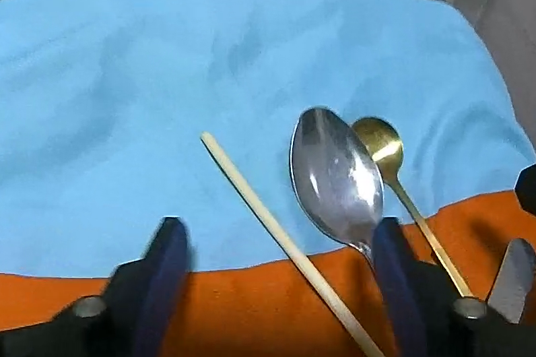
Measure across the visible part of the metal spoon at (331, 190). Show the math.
Real size ≈ 3.3 cm
Opposite edges: (305, 210), (373, 161)
Apparent size = sqrt((373 - 305)^2 + (210 - 161)^2) = 84 px
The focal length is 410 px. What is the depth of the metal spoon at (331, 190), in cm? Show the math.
Distance from the camera = focal length * real size / apparent size = 410 * 3.3 / 84 = 16.1 cm
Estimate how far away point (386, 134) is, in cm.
18.1
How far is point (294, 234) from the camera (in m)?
0.153
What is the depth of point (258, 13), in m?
0.211
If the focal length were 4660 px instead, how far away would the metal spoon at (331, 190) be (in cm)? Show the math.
Distance from the camera = focal length * real size / apparent size = 4660 * 3.3 / 84 = 183.1 cm
